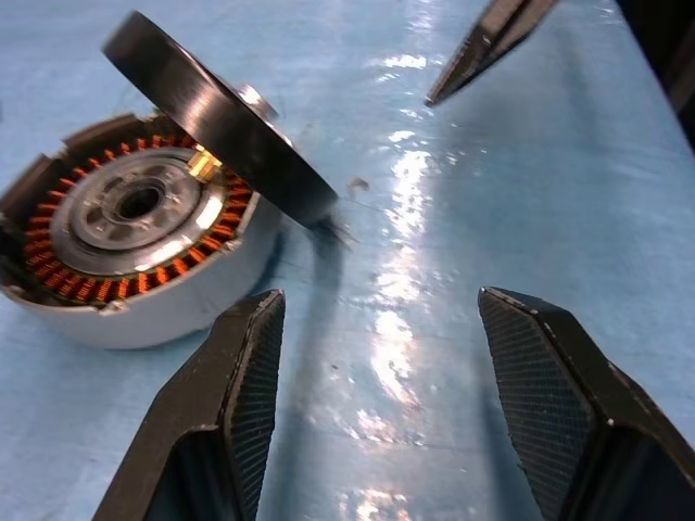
For this photo, is the motor housing @ (131, 244) or the spot at pixel (555, 204) closer to the camera?

the motor housing @ (131, 244)

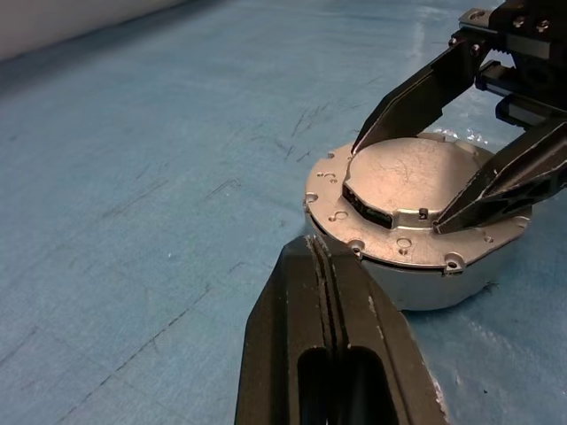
For this photo, is the spot at pixel (37, 268) or the motor housing @ (434, 289) closer to the camera?

the motor housing @ (434, 289)

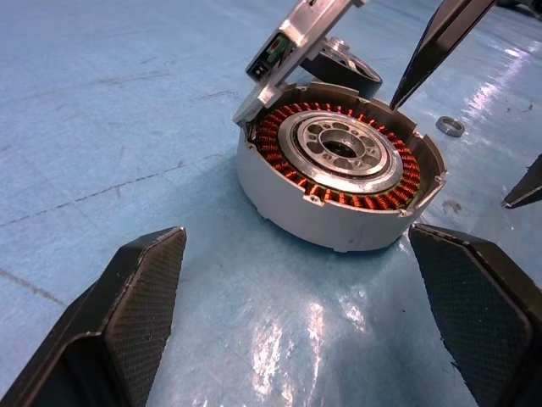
For this photo, is the spot at pixel (195, 100) or the spot at pixel (102, 164) closer to the camera?

the spot at pixel (102, 164)

